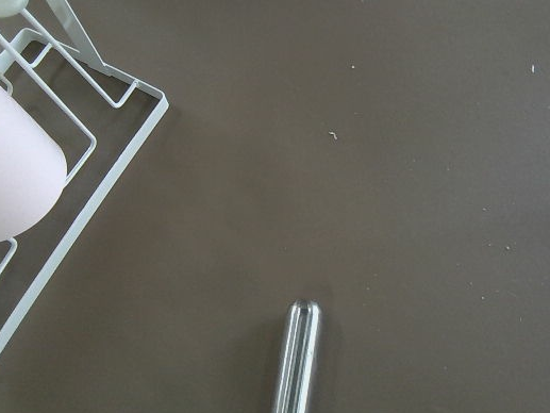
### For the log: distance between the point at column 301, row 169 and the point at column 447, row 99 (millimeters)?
Around 130 mm.

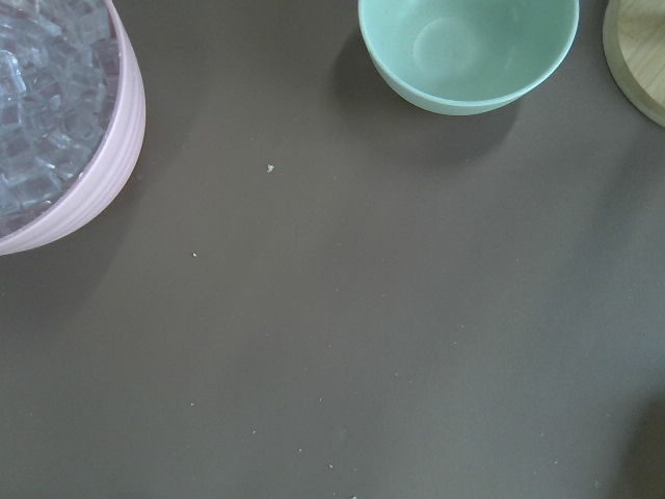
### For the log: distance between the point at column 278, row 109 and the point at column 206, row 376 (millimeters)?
Around 198 mm.

